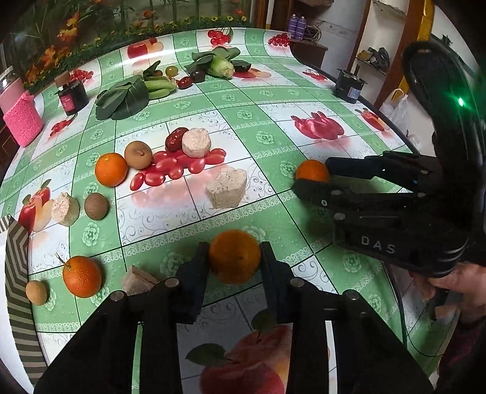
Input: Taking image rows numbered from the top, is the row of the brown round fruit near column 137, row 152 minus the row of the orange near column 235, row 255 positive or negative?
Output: negative
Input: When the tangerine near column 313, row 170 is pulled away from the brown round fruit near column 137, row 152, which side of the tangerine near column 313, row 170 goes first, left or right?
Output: right
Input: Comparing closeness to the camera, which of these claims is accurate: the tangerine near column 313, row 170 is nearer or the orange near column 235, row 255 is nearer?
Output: the orange is nearer
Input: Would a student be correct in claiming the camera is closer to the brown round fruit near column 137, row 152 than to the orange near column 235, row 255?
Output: no
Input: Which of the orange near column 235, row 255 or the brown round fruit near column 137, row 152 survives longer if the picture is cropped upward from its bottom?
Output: the brown round fruit
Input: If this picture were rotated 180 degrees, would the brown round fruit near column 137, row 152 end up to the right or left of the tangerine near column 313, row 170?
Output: right
